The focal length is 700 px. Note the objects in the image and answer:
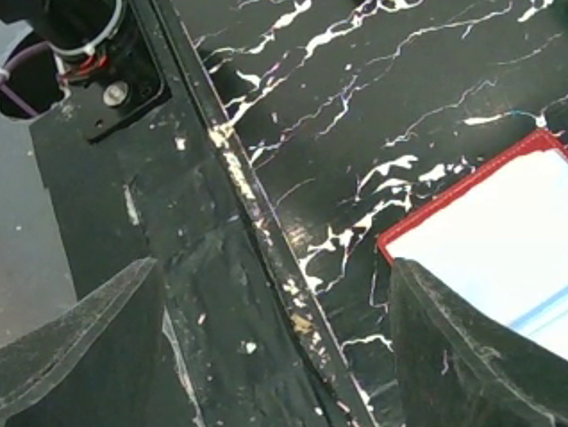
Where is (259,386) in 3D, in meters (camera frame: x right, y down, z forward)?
(-0.013, 0.091, 0.372)

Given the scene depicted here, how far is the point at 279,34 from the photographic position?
1.495 ft

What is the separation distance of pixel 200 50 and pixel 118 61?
66 millimetres

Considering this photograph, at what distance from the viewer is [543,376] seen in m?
0.086

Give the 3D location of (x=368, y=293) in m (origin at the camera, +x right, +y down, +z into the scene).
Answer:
(0.044, 0.041, 0.363)

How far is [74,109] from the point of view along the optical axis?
509mm

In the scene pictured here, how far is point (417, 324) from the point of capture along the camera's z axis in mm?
123

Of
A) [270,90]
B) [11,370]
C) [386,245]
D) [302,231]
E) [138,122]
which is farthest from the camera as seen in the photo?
[138,122]

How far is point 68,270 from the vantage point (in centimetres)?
45.3

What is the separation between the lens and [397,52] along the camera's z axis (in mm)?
412

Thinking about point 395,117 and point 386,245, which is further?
point 395,117

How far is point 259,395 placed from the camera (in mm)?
370

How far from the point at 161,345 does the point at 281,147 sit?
13.5 centimetres

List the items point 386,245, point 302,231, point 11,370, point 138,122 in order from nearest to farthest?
1. point 11,370
2. point 386,245
3. point 302,231
4. point 138,122

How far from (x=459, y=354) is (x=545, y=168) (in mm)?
271

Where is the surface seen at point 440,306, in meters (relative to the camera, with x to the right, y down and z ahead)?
(0.025, 0.015, 0.114)

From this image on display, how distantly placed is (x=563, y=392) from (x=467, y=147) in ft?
0.996

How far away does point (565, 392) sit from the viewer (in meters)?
0.080

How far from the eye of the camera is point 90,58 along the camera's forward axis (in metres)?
0.508

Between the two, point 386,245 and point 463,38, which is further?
point 463,38

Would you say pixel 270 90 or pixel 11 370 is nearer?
pixel 11 370

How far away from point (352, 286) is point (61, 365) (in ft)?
0.940

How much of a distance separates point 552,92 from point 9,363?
1.099ft
